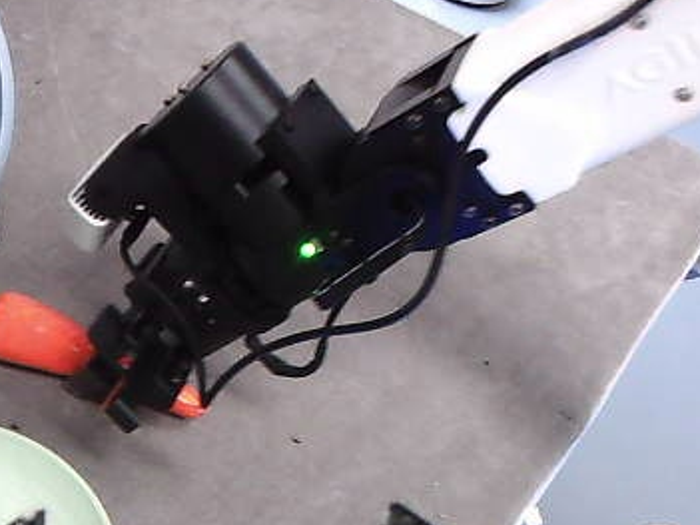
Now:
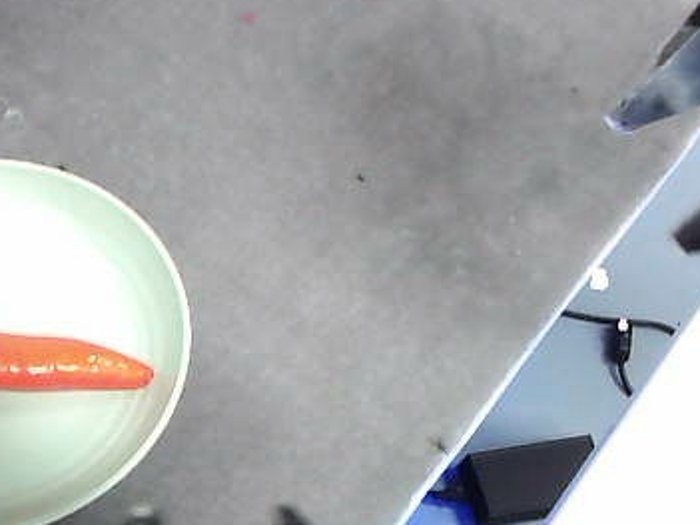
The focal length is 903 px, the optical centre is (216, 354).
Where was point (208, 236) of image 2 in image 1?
[151, 495]
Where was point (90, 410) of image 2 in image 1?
out of view
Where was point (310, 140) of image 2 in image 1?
[248, 404]
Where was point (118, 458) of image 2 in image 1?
out of view
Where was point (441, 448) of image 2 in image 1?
out of view
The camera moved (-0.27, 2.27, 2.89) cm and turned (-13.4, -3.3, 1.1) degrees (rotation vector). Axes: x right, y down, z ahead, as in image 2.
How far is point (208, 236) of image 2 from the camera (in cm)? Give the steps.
Same point in image 1: (151, 495)
Lens distortion: small
Without the rotation = (151, 495) rotated by (13.4, 3.3, -1.1) degrees = (204, 283)
Parallax in y = 283 - 236 = 47 px
Pixels from centre = 283 - 354 = -71 px
Depth = (focal length * move down - pixels from centre * move ahead) / parallax = (903 * 2.27 - (-71) * 2.89) / 47 = (2049.81 - (-205.19)) / 47 = 2255 / 47 = 48.0 cm
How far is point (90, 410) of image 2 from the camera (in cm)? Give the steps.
Same point in image 1: out of view, so can't triangulate
Depth ≈ 42.2 cm
